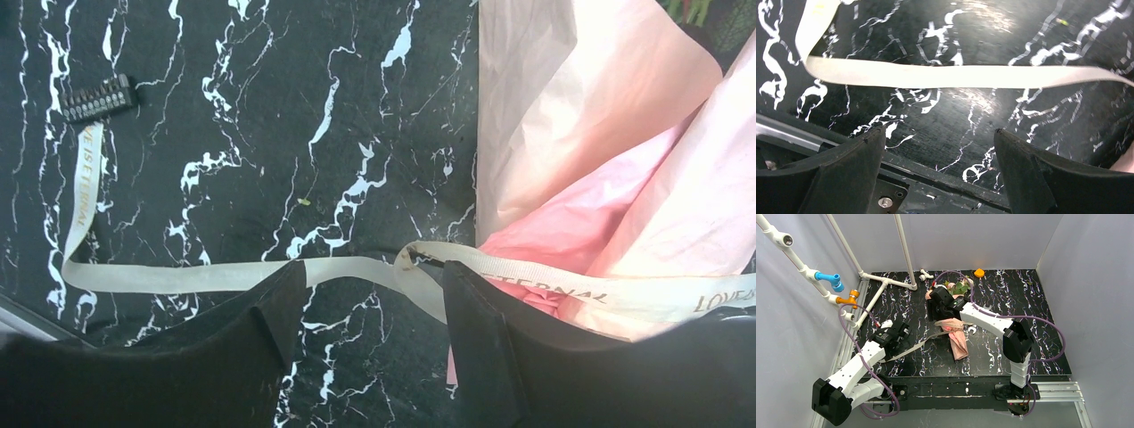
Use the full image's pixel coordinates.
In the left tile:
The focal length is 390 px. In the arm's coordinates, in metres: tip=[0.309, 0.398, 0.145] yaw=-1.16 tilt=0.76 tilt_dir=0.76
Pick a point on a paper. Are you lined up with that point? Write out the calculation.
Paper: at (607, 134)
Going straight down, the gripper lands at: (428, 216)
Gap right in the image ~ 0.090 m
Gap up in the image ~ 0.052 m
Image right, in the arm's axes = (cos(yaw), sin(yaw)) = (cos(-1.16), sin(-1.16)) = (0.399, -0.917)
Image up, in the arm's axes = (-sin(yaw), cos(yaw)) = (0.917, 0.399)
Move = gap right * image right + gap up * image up = 0.090 * (0.399, -0.917) + 0.052 * (0.917, 0.399) = (0.084, -0.062) m
Goal = tip + move = (0.309, 0.398) + (0.084, -0.062) = (0.393, 0.336) m
Distance to move = sqrt(0.084**2 + (-0.062)**2) = 0.104 m
Lined up (within 0.02 m)? 0.104 >= 0.02, so no
